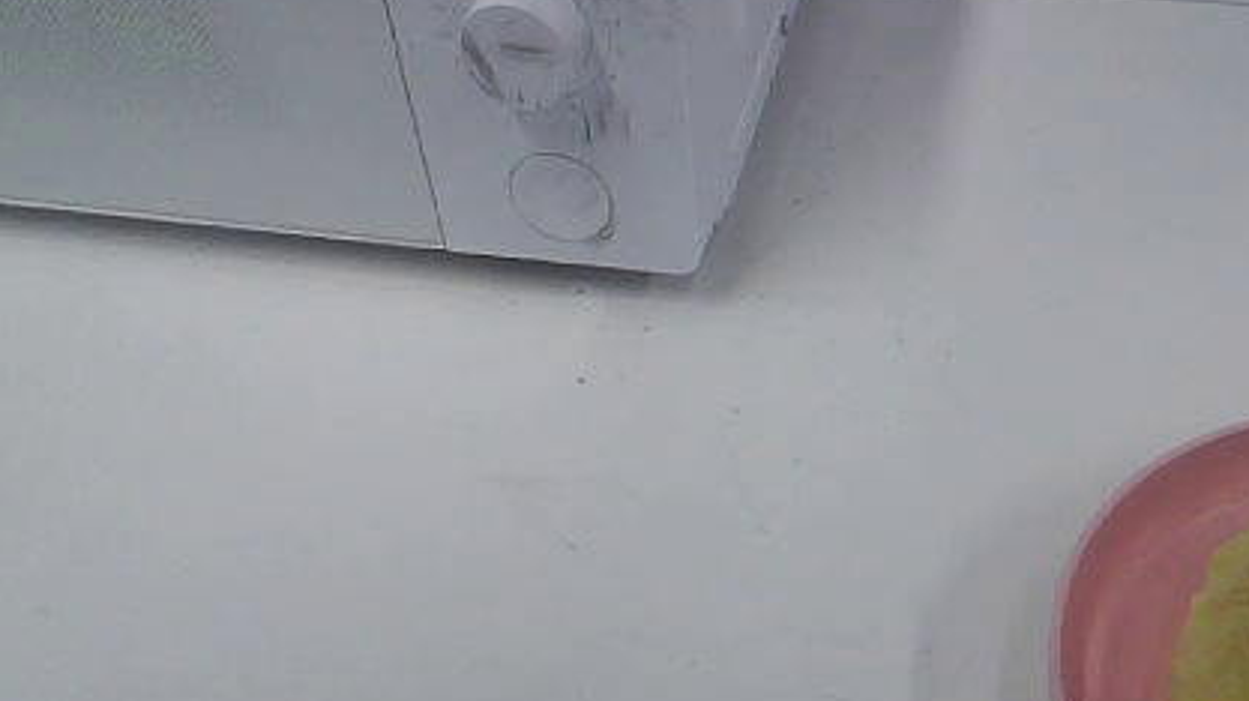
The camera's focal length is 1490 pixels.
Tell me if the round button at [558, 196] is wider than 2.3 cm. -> Yes
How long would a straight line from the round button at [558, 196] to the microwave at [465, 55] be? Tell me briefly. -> Approximately 6.5 cm.
